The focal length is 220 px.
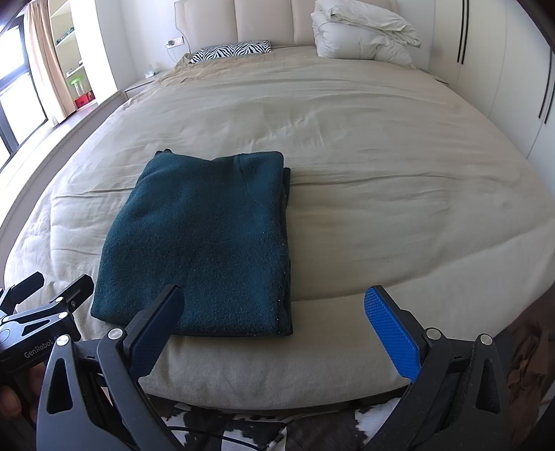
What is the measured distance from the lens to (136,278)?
0.196 m

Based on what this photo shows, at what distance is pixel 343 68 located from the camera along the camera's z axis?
81.7 cm

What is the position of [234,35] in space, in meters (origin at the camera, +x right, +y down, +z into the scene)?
(-0.354, -1.610, 1.331)

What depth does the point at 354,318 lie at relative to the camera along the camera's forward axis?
196 mm

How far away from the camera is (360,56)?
0.958 meters

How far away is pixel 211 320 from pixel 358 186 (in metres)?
0.263

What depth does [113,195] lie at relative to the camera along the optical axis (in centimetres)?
33.0

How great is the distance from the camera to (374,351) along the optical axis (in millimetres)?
172

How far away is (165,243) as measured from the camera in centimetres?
21.4

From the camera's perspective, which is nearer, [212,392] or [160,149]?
[212,392]

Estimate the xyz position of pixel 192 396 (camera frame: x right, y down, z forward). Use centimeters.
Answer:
(-8.0, 16.3, 15.1)

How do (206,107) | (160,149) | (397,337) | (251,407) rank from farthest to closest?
1. (206,107)
2. (160,149)
3. (251,407)
4. (397,337)

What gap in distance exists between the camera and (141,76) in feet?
5.318

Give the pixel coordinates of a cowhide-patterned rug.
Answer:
(266, 429)

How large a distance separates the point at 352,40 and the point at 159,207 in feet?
4.410

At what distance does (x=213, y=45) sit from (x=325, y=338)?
2149 mm

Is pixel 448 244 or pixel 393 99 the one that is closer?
pixel 448 244

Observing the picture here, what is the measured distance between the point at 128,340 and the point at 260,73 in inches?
38.65
